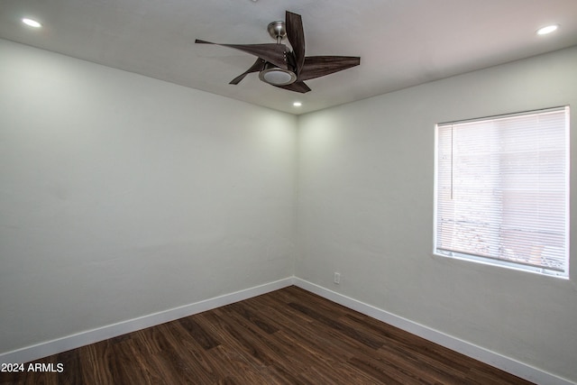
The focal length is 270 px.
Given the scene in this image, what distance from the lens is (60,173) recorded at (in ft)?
7.88

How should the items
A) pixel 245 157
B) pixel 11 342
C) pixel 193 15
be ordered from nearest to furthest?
pixel 193 15, pixel 11 342, pixel 245 157

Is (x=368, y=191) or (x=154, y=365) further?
(x=368, y=191)

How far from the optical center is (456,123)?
264 centimetres

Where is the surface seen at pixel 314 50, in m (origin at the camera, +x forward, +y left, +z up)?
(2.24, -0.21, 1.17)

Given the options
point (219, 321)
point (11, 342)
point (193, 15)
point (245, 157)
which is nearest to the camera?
point (193, 15)

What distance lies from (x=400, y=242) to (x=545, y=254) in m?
1.17

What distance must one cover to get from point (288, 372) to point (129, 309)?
68.2 inches

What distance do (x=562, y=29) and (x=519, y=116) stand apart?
662 millimetres

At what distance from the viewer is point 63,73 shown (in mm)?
2410

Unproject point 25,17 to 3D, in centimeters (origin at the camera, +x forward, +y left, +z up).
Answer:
(187, 182, 121)

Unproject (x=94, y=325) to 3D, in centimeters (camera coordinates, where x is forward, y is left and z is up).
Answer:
(256, 184, -126)

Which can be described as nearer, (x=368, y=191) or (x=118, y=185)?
(x=118, y=185)

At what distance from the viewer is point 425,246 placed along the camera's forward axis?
2797 mm

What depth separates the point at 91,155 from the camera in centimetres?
254

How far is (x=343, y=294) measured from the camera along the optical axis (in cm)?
356

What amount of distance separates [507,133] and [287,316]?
9.45 feet

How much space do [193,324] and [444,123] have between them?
3368 millimetres

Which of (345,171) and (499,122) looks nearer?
(499,122)

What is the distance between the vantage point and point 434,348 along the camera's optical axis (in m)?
2.60

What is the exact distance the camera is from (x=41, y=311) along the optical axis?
2330mm

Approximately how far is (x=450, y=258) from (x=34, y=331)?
3.79 metres

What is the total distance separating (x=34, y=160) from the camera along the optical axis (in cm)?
230
